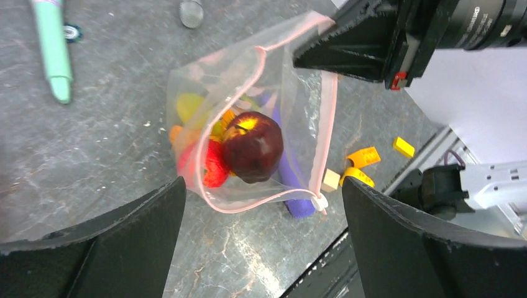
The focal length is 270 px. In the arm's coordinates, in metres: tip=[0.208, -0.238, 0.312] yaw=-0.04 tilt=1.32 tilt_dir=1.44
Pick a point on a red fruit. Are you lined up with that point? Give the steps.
Red fruit: at (216, 170)
Where the gripper would land, going straight down: (232, 211)
Gap right in the picture ≈ -0.004 m
Gap up in the picture ≈ 0.062 m
Picture right, in the arm's axes = (cos(yaw), sin(yaw)) = (cos(-0.04), sin(-0.04)) = (0.999, -0.040)
Picture up, in the arm's axes = (-sin(yaw), cos(yaw)) = (0.040, 0.999)
Move = gap right × picture right + gap up × picture up = -0.004 × (0.999, -0.040) + 0.062 × (0.040, 0.999) = (-0.002, 0.062) m
New position = tip + move = (0.208, -0.238) + (-0.002, 0.062) = (0.206, -0.176) m
Distance to move = √((-0.002)² + 0.062²) = 0.062 m
Lined up (within 0.02 m)? 0.062 ≥ 0.02, so no
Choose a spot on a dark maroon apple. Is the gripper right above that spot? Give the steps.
Dark maroon apple: at (251, 136)
Where the gripper would land, going straight down: (232, 211)
Gap right in the picture ≈ 0.024 m
Gap up in the picture ≈ 0.086 m
Picture right, in the arm's axes = (cos(yaw), sin(yaw)) = (cos(-0.04), sin(-0.04)) = (0.999, -0.040)
Picture up, in the arm's axes = (-sin(yaw), cos(yaw)) = (0.040, 0.999)
Move = gap right × picture right + gap up × picture up = 0.024 × (0.999, -0.040) + 0.086 × (0.040, 0.999) = (0.027, 0.085) m
New position = tip + move = (0.208, -0.238) + (0.027, 0.085) = (0.235, -0.153) m
Distance to move = √(0.027² + 0.085²) = 0.089 m
Lined up (within 0.02 m)? 0.089 ≥ 0.02, so no
